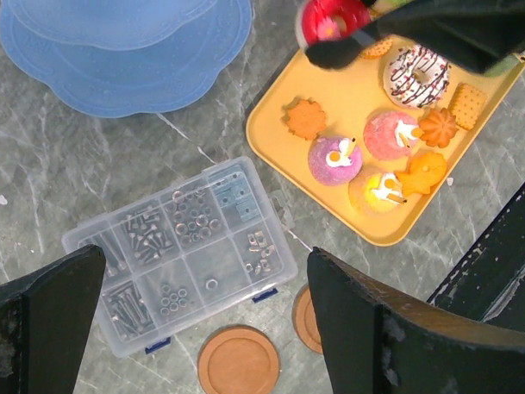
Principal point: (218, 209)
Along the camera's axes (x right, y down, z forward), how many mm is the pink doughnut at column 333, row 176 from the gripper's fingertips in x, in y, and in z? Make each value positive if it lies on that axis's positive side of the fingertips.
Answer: (127, -52, 245)
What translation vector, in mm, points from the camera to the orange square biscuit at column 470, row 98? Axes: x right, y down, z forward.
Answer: (290, -127, 425)
